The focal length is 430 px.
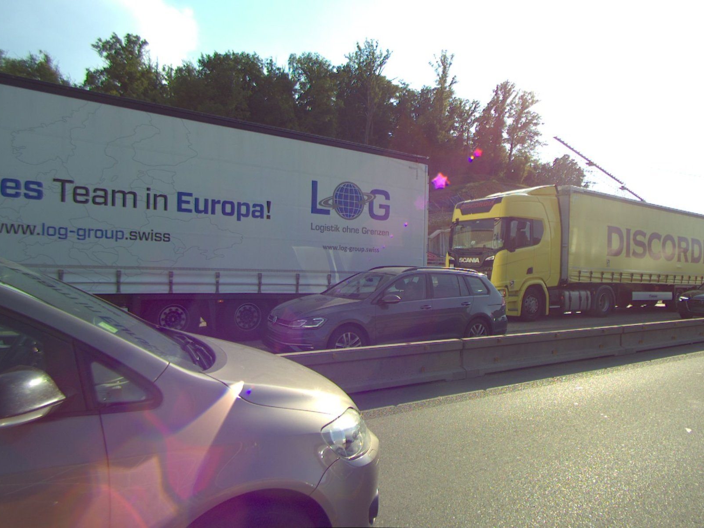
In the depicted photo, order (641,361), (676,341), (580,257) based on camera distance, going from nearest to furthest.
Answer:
(641,361) → (676,341) → (580,257)

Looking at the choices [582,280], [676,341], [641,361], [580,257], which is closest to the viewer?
[641,361]

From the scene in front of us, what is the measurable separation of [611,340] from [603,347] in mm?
415

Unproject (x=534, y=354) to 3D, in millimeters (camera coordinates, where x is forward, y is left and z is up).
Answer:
(6685, -2857, -1361)

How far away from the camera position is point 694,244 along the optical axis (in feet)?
60.1

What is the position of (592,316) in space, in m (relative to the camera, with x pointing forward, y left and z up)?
(13.64, -7.69, -1.59)

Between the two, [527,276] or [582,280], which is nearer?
[527,276]

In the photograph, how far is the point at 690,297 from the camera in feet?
46.9

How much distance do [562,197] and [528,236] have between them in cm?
194

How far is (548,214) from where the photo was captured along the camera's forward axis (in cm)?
1307

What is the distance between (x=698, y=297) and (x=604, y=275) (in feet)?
9.65

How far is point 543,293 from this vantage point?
12892 millimetres

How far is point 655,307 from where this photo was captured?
17.2 meters

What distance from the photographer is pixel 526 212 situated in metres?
12.6

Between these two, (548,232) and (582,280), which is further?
(582,280)

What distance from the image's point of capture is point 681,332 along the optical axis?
366 inches

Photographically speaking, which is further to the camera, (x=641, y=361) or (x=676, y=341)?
(x=676, y=341)

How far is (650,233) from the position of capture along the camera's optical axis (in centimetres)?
1631

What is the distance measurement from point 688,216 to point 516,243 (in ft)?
36.7

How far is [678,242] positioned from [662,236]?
4.81 ft

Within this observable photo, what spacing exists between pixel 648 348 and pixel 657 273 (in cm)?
1048

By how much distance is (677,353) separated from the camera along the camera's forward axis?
7763 millimetres

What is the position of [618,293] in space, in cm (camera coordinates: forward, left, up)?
(1665, -1040, -111)
